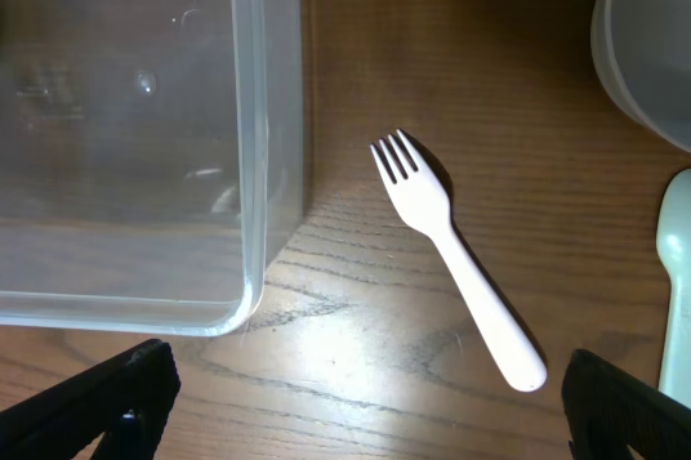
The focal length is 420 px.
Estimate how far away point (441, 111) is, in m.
0.208
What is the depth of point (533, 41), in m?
0.196
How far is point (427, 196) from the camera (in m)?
0.212
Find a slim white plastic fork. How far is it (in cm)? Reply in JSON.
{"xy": [417, 193], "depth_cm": 21.2}
